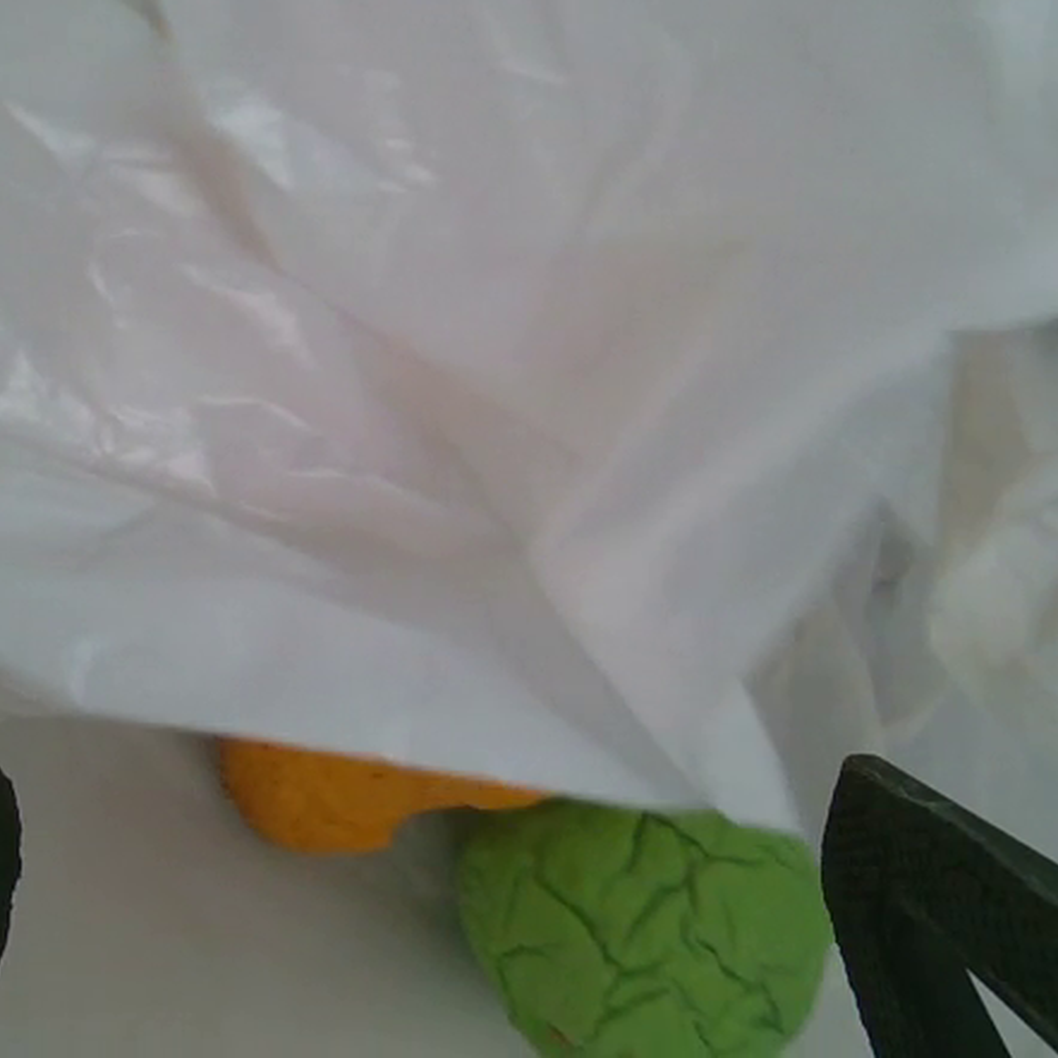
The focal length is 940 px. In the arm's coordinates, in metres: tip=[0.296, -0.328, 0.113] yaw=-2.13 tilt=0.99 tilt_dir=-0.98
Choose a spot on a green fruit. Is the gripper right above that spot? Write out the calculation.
Green fruit: at (640, 927)
Spot straight below the gripper: (130, 840)
Error right in the image: about 0.075 m
Error up in the image: about -0.016 m
Image right, in the arm's axes = (cos(yaw), sin(yaw)) = (cos(-2.13), sin(-2.13)) = (-0.531, -0.848)
Image up, in the arm's axes = (-sin(yaw), cos(yaw)) = (0.848, -0.531)
Move = error right * image right + error up * image up = 0.075 * (-0.531, -0.848) + (-0.016) * (0.848, -0.531) = (-0.053, -0.055) m
Target = tip + move = (0.296, -0.328) + (-0.053, -0.055) = (0.243, -0.383) m
Length of the move = sqrt((-0.053)^2 + (-0.055)^2) = 0.076 m
Lined up (within 0.02 m)? 0.076 >= 0.02, so no
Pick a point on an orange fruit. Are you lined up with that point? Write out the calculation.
Orange fruit: at (329, 793)
Spot straight below the gripper: (130, 840)
Error right in the image: about 0.028 m
Error up in the image: about 0.008 m
Image right, in the arm's axes = (cos(yaw), sin(yaw)) = (cos(-2.13), sin(-2.13)) = (-0.531, -0.848)
Image up, in the arm's axes = (-sin(yaw), cos(yaw)) = (0.848, -0.531)
Move = error right * image right + error up * image up = 0.028 * (-0.531, -0.848) + 0.008 * (0.848, -0.531) = (-0.008, -0.028) m
Target = tip + move = (0.296, -0.328) + (-0.008, -0.028) = (0.288, -0.356) m
Length of the move = sqrt((-0.008)^2 + (-0.028)^2) = 0.029 m
Lined up (within 0.02 m)? 0.029 >= 0.02, so no
